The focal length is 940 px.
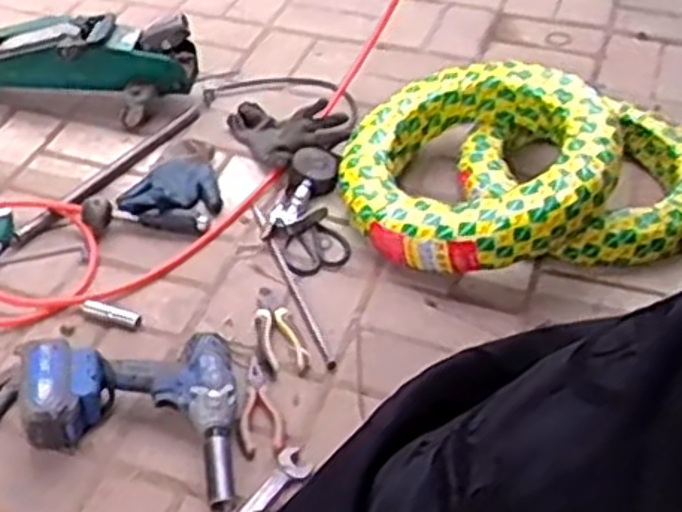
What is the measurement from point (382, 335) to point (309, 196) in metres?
0.299

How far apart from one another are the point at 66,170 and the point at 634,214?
86.2cm

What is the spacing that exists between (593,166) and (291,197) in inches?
16.86

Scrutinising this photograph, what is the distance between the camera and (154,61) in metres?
1.543

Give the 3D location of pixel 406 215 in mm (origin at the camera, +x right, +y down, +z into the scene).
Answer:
(86, -53, 1264)

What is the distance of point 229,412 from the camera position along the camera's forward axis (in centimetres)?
104.7

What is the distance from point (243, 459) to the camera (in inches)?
40.96

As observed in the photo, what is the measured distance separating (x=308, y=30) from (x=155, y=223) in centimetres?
70.9

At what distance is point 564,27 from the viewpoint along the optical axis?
6.396 ft

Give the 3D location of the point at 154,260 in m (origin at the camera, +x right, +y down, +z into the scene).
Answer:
(-0.262, 0.006, 1.303)

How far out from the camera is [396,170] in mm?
1419

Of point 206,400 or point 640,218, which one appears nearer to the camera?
point 206,400

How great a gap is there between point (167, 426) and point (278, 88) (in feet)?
2.501

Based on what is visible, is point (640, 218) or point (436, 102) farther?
point (436, 102)

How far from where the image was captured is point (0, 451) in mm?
1034

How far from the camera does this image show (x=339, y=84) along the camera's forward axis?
1.703 m

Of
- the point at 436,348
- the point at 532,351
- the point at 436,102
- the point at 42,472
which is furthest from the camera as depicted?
the point at 436,102

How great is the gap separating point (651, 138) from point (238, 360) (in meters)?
0.749

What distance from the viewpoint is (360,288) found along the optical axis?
4.149 ft

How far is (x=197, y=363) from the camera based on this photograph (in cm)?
107.0

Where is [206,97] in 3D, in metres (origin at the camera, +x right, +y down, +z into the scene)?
(-0.234, -0.275, 1.631)

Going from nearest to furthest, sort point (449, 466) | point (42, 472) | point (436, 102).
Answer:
point (449, 466) → point (42, 472) → point (436, 102)
